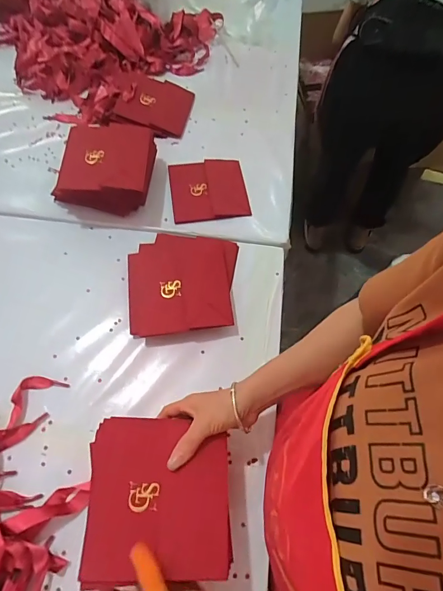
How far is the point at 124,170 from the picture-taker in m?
0.595

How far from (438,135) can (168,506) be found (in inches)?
56.22

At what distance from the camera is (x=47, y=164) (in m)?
0.719

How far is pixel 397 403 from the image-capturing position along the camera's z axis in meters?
0.208

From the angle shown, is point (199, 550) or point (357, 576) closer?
point (357, 576)

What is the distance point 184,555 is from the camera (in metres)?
0.356

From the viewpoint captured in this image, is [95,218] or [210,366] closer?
[210,366]

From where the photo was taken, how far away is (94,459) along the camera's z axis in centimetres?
41.3

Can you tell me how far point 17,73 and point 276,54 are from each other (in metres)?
0.622

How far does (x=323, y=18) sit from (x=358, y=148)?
566 millimetres

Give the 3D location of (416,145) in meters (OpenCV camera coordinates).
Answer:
(0.695, -0.534, 1.306)

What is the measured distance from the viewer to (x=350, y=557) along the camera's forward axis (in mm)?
195

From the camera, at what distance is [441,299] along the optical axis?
0.743 feet

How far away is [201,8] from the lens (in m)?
0.943

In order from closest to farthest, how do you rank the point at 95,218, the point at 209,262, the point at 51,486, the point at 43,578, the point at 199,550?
1. the point at 199,550
2. the point at 43,578
3. the point at 51,486
4. the point at 209,262
5. the point at 95,218

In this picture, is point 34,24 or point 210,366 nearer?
point 210,366

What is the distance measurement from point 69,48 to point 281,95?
47.9cm

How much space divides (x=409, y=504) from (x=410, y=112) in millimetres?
1274

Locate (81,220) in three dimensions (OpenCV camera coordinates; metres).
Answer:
(-0.251, -0.135, 0.658)

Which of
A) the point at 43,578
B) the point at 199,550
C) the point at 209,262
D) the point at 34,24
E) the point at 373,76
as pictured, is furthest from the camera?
the point at 373,76

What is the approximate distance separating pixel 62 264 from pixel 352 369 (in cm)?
52.6

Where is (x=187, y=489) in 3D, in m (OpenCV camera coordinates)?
(-0.036, 0.208, 0.393)

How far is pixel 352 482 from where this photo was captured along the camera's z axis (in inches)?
8.26
